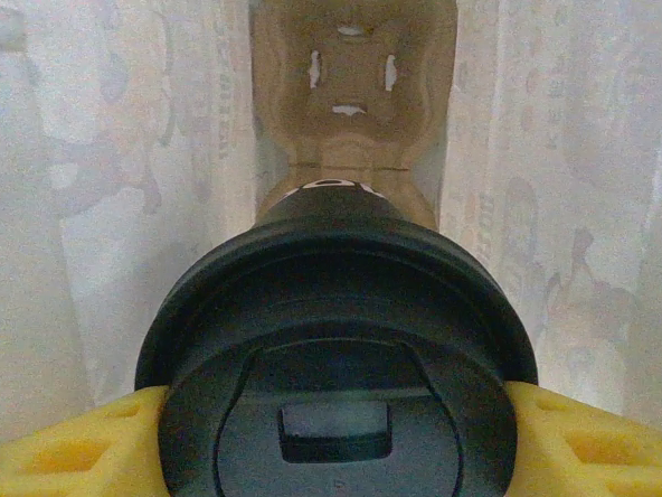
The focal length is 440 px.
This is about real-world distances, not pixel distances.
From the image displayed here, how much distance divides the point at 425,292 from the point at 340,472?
0.126ft

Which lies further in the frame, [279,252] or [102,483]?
[279,252]

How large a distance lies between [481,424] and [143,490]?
6.2cm

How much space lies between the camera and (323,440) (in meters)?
0.083

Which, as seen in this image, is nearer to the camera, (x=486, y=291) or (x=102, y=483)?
(x=102, y=483)

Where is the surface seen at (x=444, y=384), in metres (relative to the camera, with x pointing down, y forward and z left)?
(0.025, 0.079, -0.020)

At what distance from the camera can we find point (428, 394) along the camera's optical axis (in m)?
0.079

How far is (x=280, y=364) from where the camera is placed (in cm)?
7.7

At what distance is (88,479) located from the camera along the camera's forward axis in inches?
2.42

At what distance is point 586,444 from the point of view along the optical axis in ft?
0.233

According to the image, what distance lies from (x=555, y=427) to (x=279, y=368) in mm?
47

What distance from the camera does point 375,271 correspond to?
88 mm

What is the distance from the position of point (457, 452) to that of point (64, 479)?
0.065m

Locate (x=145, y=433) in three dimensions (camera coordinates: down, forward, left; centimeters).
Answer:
(3.3, 7.7, 3.3)

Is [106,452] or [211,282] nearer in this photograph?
[106,452]

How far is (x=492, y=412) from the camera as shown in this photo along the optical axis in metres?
0.080

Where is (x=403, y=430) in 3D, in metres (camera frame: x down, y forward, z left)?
(0.034, 0.081, -0.013)

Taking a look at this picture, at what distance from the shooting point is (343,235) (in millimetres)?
86

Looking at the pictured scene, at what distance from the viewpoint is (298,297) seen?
82mm

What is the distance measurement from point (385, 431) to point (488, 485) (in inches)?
0.89
